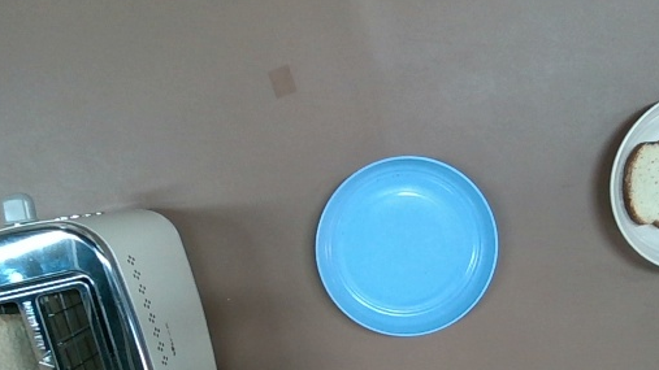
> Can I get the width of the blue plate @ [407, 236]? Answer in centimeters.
19.9 cm.
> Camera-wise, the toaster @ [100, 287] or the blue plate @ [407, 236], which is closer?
The toaster.
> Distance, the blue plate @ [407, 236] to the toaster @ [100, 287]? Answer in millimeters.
315 mm.
